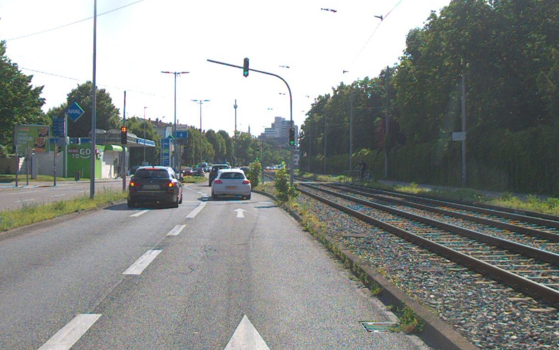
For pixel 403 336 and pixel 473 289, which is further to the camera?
pixel 473 289

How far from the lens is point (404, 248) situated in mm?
15228

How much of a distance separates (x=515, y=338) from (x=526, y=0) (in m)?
43.3

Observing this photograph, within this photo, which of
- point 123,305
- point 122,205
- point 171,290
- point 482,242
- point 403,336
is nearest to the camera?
point 403,336

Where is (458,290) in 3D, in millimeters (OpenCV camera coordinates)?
(2249, 1384, 9557)

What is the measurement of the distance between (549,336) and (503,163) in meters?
35.6

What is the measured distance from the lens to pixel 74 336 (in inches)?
277

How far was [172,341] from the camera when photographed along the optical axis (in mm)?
6933

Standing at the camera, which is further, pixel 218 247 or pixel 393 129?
pixel 393 129

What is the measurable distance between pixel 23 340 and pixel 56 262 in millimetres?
5668

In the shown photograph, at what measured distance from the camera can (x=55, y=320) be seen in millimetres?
7791

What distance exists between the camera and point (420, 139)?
64.0 m

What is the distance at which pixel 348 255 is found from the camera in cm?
1307

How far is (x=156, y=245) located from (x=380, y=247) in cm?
452

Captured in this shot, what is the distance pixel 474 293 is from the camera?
950cm

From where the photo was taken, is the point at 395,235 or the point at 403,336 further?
the point at 395,235

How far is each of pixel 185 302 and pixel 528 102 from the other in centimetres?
3757

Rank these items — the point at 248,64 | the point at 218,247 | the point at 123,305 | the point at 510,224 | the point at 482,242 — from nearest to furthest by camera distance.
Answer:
the point at 123,305 < the point at 218,247 < the point at 482,242 < the point at 510,224 < the point at 248,64

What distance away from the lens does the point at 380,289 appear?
9.61 meters

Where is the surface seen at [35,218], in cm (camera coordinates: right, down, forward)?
(-621, 106, 1892)

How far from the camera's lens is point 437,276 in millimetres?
10889

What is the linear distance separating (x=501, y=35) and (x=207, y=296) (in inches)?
1465

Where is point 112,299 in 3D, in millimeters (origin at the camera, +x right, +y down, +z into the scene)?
(-2018, 1440, 9058)
